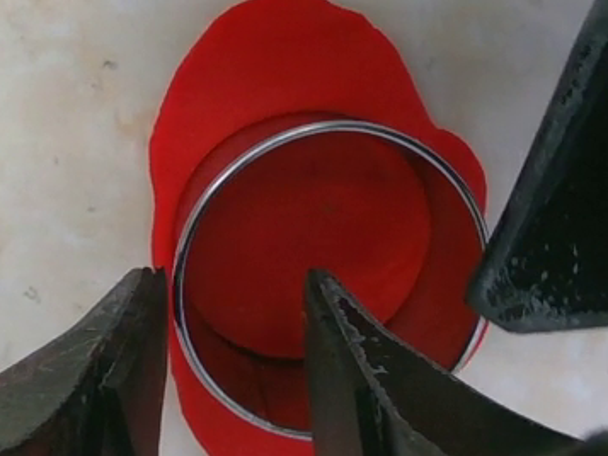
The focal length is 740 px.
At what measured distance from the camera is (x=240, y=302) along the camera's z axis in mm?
186

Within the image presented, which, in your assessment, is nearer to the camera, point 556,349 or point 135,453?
point 135,453

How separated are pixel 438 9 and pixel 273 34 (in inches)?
1.67

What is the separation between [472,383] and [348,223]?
65 millimetres

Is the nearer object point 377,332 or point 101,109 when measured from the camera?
point 377,332

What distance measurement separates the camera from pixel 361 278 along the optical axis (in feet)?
0.63

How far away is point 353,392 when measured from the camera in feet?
0.30

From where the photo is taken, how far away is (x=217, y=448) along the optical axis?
198 mm

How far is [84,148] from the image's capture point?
0.17 m

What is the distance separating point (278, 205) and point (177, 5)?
0.05m

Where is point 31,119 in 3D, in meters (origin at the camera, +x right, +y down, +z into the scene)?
(-0.064, -0.025, 0.167)

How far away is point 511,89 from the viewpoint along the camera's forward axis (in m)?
0.19

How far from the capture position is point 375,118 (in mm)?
181

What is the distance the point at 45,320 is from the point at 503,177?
12.4 cm

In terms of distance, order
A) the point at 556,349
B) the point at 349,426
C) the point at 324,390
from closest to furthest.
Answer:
the point at 349,426
the point at 324,390
the point at 556,349

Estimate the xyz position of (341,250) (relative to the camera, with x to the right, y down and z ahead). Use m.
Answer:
(0.009, 0.006, 0.189)

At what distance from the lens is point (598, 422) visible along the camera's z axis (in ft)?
0.76

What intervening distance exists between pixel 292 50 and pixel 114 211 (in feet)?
0.19

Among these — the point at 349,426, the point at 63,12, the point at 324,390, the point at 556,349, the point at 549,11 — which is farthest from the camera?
the point at 556,349

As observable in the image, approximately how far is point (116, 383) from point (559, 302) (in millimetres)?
80

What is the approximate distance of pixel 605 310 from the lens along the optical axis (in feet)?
0.42

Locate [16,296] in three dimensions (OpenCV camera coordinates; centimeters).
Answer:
(-7.2, 1.7, 17.9)
